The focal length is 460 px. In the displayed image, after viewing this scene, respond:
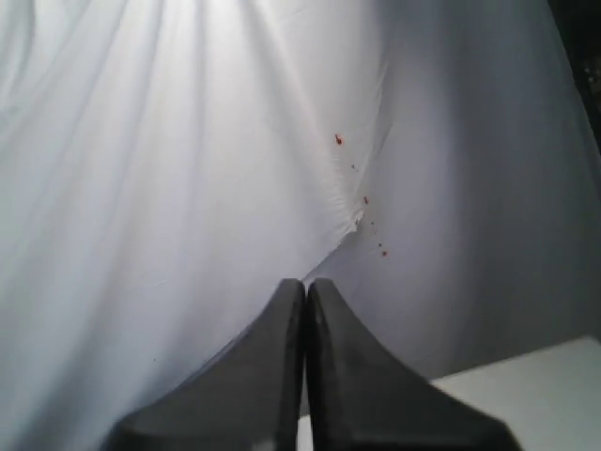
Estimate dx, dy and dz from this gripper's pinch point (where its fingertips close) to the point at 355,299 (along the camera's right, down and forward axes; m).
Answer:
(0.123, 0.172, 0.914)

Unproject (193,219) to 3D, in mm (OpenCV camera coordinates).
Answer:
(-231, 27, 1015)

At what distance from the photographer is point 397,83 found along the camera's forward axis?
3.249 ft

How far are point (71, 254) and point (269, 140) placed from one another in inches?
19.78

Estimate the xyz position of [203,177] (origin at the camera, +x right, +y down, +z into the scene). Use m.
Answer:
(-0.209, -0.065, 1.006)

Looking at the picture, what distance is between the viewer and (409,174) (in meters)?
1.011

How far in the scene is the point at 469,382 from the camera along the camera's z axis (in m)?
0.685

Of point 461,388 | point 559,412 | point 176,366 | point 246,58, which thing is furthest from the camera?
point 176,366

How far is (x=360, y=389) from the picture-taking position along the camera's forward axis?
67 millimetres

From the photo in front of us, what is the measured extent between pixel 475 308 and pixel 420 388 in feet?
3.423

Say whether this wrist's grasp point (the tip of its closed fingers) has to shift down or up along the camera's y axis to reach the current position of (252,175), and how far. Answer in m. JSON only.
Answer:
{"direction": "up", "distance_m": 0.103}

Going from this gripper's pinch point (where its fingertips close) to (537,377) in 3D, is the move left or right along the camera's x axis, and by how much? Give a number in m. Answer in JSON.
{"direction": "right", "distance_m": 0.328}

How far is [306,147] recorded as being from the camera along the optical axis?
3.185 ft

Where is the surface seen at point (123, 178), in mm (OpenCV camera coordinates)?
(-380, -61, 1005)

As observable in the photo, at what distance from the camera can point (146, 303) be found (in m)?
1.034

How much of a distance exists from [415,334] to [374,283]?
0.145m

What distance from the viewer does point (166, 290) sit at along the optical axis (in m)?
1.030

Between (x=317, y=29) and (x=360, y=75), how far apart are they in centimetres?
12.9

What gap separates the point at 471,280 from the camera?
3.348 ft

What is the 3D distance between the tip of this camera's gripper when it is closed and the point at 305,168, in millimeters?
864

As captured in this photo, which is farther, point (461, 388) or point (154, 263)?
point (154, 263)

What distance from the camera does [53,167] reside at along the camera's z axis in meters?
1.004

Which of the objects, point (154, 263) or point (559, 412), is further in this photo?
point (154, 263)

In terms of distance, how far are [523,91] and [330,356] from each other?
103.5 cm

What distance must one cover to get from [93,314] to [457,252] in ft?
2.676

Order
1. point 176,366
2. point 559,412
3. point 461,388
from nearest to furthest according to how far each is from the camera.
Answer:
point 559,412 < point 461,388 < point 176,366
